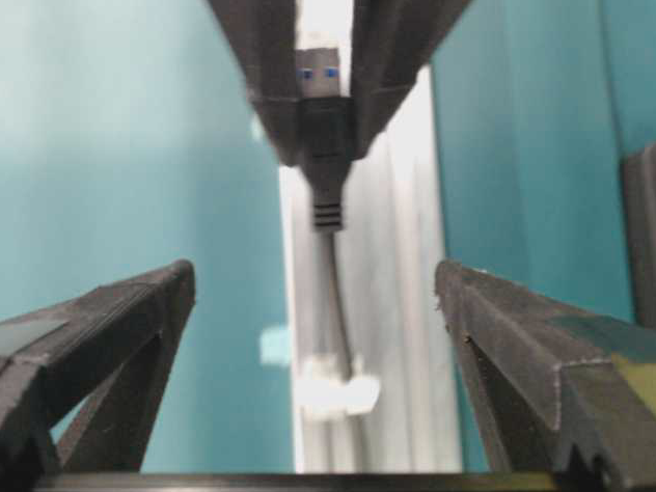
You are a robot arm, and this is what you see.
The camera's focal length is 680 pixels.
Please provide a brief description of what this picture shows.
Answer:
Dark gripper fingers surround a dark cable with a connector-like end, which hangs in front of a silvery metal strip on a teal surface.
Identify whichever of the spot at <503, 437> and the rail @ <386, 299> lies farther from the camera.
Answer:
the rail @ <386, 299>
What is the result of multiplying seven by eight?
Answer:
Fifty-six.
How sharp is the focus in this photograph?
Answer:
Somewhat soft and blurry.
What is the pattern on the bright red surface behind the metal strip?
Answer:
The surface behind the metal strip is teal rather than red, and it appears plain.
